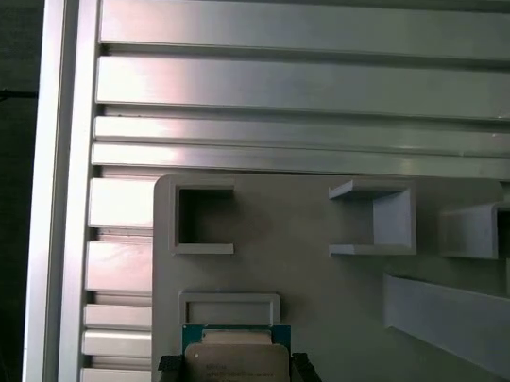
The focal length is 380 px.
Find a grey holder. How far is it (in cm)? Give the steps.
Location: (392, 196)
Edge pixels: (372, 179), (372, 254)
Span in pixels = 254 − 179 = 75 px
Real span ≈ 3.8 cm
Depth = focal length × real span ÷ span in pixels = 380 × 3.8 ÷ 75 = 19.3 cm
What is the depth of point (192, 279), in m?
0.227
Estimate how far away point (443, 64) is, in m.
0.244
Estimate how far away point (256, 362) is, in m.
0.149
